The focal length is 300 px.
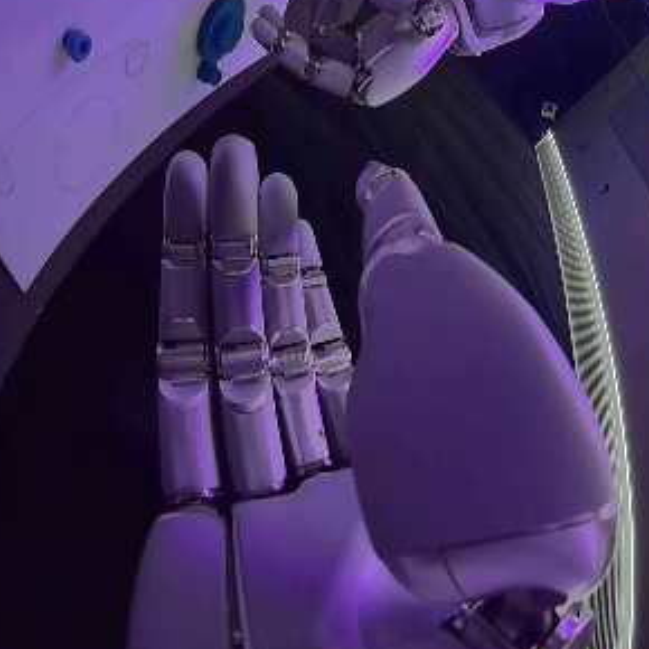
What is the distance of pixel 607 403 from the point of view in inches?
46.88

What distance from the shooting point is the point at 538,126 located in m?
2.382

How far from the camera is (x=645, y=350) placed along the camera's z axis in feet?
3.386

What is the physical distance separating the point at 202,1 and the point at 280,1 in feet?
0.518

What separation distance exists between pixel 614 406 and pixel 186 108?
2.032 meters

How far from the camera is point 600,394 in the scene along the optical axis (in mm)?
1249

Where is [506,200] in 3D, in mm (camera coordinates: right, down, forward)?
(1151, -632, 1609)

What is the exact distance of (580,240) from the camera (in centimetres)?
168.5

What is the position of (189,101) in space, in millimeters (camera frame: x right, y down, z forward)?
(-155, -186, 279)

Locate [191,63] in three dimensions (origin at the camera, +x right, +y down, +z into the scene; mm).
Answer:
(-140, -196, 239)

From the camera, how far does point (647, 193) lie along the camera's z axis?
1.159 m

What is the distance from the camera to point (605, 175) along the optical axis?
1558 mm

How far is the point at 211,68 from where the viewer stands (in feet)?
0.843

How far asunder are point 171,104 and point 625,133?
2995mm

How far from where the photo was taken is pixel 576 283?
1646 millimetres
